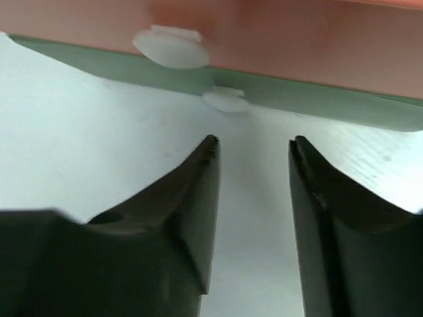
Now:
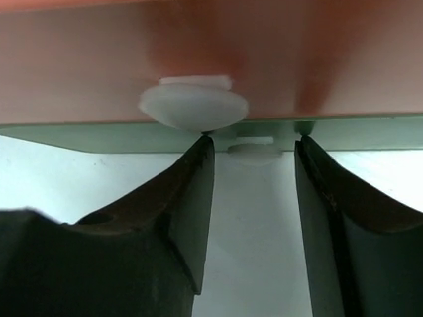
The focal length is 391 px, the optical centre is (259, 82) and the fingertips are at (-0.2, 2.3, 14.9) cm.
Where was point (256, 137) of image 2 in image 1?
[229, 89]
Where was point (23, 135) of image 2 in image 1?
[44, 51]
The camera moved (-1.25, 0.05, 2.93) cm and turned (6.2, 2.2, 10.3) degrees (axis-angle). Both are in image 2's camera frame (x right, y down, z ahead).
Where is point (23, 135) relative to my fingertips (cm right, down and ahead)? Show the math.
In image 1: (44, 51)
Lens distortion: small
With the camera's turn undone = (44, 51) rotated by (-6.2, -2.2, -10.3) degrees = (25, 134)
Parallax in x = 25 − 23 = 2 px, too small to triangulate
Estimated depth ≈ 13.8 cm
Right of the camera = (x − centre x) × depth ÷ focal length = (23 − 259) × 13.8 ÷ 391 = -8.3 cm
Down from the camera = (y − centre y) × depth ÷ focal length = (135 − 82) × 13.8 ÷ 391 = 1.9 cm
Offset = (right, down, depth) − fingertips = (-8.3, 1.9, 13.8) − (-0.2, 2.3, 14.9) = (-8.1, -0.4, -1.1) cm
Between the fingers? no
